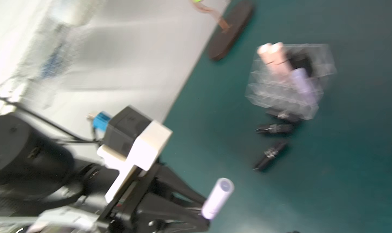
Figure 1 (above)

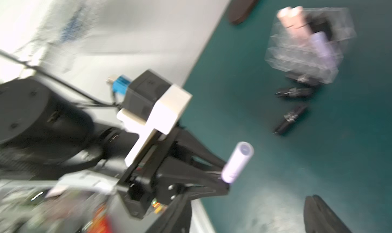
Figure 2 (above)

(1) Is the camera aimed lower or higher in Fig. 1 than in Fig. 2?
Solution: higher
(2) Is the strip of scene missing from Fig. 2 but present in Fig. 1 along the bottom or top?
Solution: top
